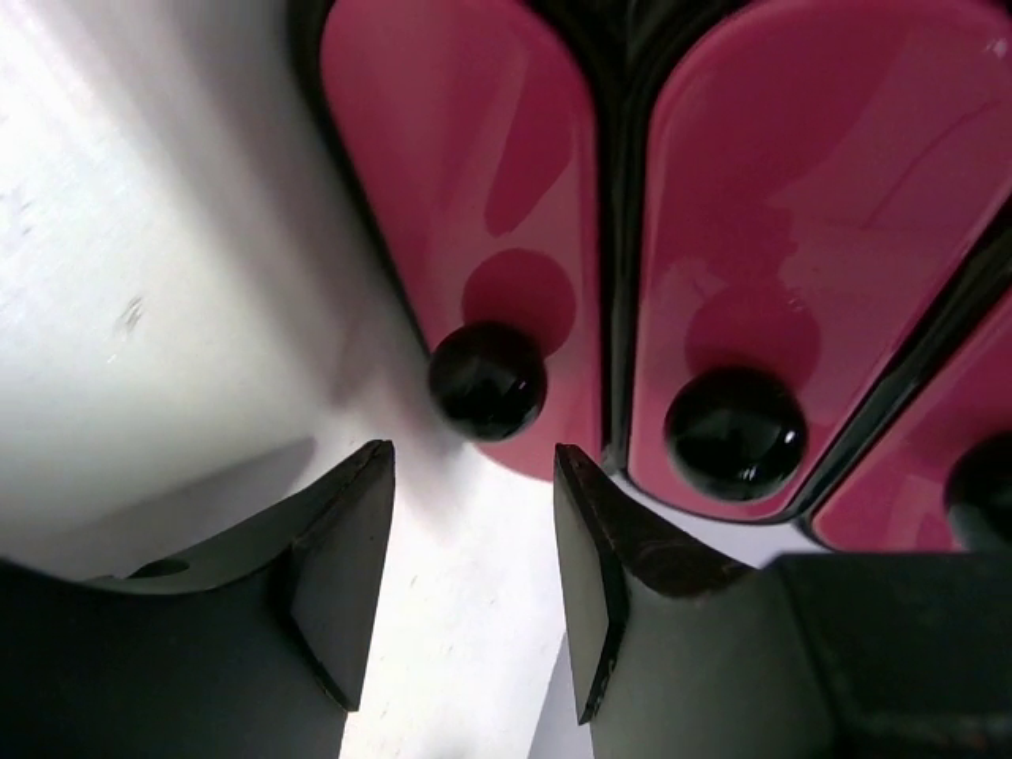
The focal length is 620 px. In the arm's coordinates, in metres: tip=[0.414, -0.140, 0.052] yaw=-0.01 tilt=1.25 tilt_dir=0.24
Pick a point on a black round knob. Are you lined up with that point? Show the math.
Black round knob: at (736, 434)
Spot straight below the gripper: (335, 421)
Offset right in the picture ≈ 0.008 m
Offset up in the picture ≈ 0.016 m (measured parallel to the ground, though from here the point appears below the landing spot)
Picture right, in the arm's axes = (cos(yaw), sin(yaw)) = (cos(-0.01), sin(-0.01)) = (1.000, -0.010)
Picture up, in the arm's axes = (-sin(yaw), cos(yaw)) = (0.010, 1.000)
Move = offset right × picture right + offset up × picture up = 0.008 × (1.000, -0.010) + 0.016 × (0.010, 1.000) = (0.008, 0.016) m
Goal = tip + move = (0.414, -0.140) + (0.008, 0.016) = (0.422, -0.124) m
Distance to move = √(0.008² + 0.016²) = 0.018 m
Lined up (within 0.02 m)? 0.018 < 0.02, so yes
